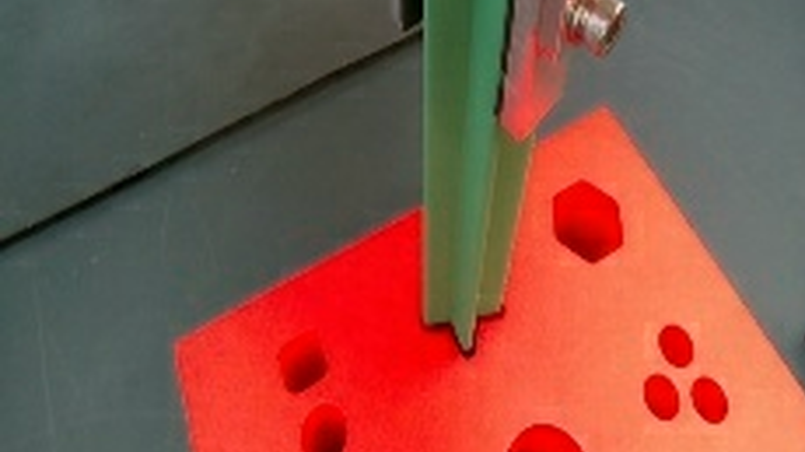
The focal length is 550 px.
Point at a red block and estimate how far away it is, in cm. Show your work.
Location: (337, 439)
Edge pixels: (180, 357), (775, 357)
Span in pixels = 775 - 180 = 595 px
Actual span ≈ 25.2 cm
Distance = focal length × actual span / span in pixels = 550 × 25.2 / 595 = 23.3 cm
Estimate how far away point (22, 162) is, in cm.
29.8
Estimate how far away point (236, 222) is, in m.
0.314
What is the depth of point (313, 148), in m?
0.340
